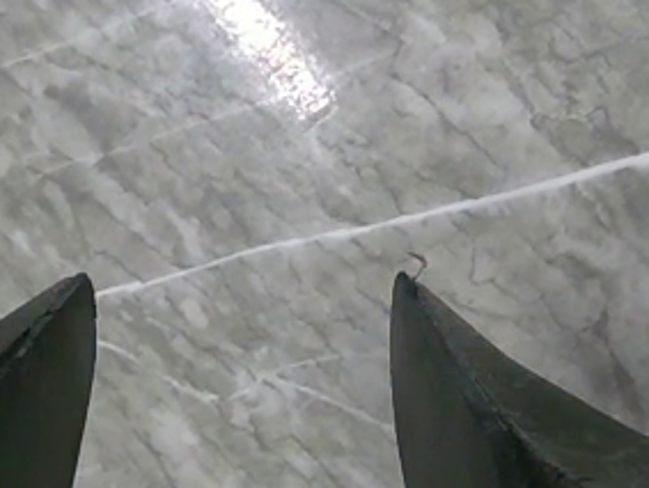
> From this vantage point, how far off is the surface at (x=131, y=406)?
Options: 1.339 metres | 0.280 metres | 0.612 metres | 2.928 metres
0.280 metres
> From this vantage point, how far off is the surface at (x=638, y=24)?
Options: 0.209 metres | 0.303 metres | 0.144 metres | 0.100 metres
0.209 metres
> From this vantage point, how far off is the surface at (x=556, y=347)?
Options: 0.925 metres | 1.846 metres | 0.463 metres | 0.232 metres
0.232 metres
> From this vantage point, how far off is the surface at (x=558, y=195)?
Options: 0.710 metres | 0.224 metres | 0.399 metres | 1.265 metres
0.224 metres
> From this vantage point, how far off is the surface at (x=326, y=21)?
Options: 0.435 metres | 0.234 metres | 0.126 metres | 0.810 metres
0.234 metres
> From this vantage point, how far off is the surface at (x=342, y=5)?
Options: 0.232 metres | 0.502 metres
0.232 metres
